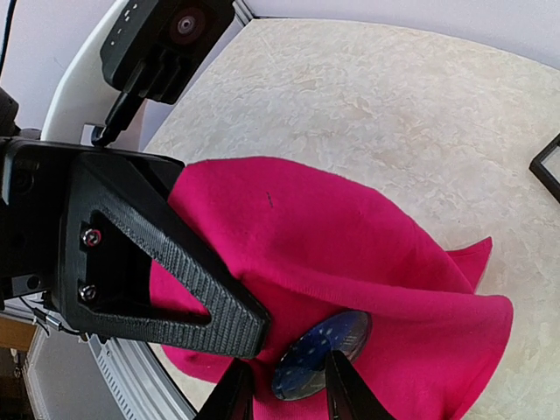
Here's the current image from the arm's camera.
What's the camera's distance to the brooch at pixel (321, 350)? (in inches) 3.4
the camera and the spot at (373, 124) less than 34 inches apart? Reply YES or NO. YES
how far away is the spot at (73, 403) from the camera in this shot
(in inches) 17.8
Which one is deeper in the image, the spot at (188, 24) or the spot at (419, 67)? spot at (419, 67)
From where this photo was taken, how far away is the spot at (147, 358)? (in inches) 16.2
